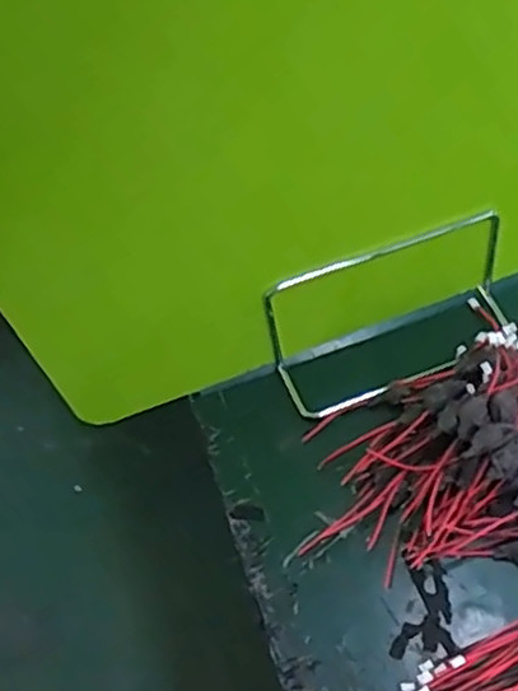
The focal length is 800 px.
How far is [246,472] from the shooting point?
479 millimetres

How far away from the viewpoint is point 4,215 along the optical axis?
396 mm

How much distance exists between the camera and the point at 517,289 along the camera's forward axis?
524 millimetres

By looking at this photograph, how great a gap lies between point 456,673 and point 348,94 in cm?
28.7

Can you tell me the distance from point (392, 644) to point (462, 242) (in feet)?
0.776

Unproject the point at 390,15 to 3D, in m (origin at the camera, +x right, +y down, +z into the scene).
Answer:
(0.056, -0.135, 0.355)

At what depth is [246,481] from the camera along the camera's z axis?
1.561 feet

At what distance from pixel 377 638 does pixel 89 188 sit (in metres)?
0.266

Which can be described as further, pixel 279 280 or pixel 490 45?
pixel 279 280

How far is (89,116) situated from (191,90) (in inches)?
1.74

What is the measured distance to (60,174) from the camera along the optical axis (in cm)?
38.9

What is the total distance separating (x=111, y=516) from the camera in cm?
127.0

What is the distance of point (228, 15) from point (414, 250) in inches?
7.10

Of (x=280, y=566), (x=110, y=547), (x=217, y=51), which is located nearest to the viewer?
(x=217, y=51)

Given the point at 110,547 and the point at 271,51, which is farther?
the point at 110,547

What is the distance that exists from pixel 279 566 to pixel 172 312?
0.153m

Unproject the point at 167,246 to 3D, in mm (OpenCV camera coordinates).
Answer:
(-45, -48, 427)

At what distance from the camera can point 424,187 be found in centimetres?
43.4

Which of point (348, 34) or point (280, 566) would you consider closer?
point (348, 34)

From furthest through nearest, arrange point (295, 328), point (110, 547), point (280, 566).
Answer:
1. point (110, 547)
2. point (295, 328)
3. point (280, 566)

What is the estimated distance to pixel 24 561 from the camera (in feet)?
4.093

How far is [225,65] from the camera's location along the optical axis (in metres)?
0.361

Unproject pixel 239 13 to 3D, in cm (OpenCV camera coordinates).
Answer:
(-0.5, -12.7, 34.0)
